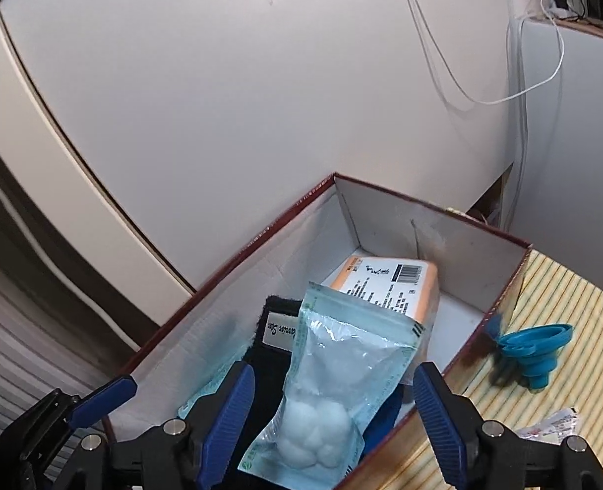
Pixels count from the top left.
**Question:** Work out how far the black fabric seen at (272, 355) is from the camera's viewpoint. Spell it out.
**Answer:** eight inches

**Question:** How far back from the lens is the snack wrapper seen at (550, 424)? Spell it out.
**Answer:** five inches

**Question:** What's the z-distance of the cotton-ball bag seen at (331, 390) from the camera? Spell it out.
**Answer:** six inches

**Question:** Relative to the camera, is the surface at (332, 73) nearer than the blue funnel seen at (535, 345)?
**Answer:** no

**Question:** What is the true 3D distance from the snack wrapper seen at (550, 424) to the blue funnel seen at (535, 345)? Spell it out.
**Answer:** three inches

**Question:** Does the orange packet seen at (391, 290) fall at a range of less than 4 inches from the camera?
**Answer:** no

